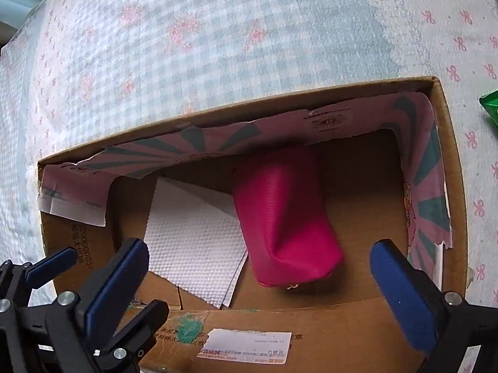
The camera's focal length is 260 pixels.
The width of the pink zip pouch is 63mm.
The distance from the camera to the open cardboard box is 134mm.
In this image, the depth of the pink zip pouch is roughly 170mm.
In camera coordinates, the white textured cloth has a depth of 237mm.
